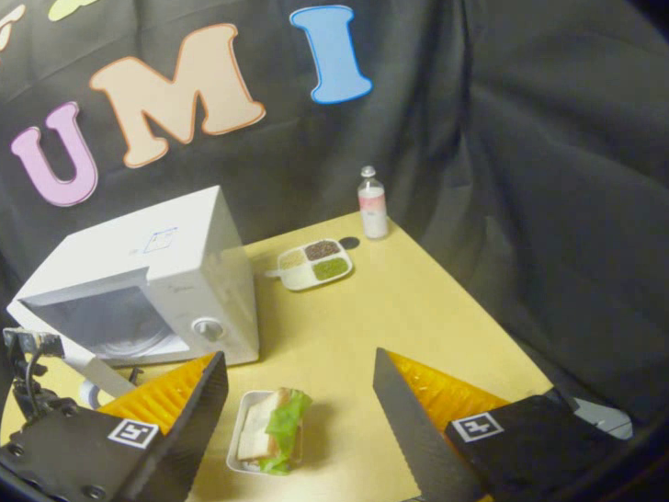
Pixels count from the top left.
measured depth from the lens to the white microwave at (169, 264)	331 mm
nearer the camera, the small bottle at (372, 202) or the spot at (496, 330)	the spot at (496, 330)
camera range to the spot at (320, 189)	752 mm
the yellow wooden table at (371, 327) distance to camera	501 mm
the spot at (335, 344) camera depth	484 mm
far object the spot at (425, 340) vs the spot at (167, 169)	the spot at (167, 169)
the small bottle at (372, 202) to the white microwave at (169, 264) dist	454 mm
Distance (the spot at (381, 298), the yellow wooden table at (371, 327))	79 mm
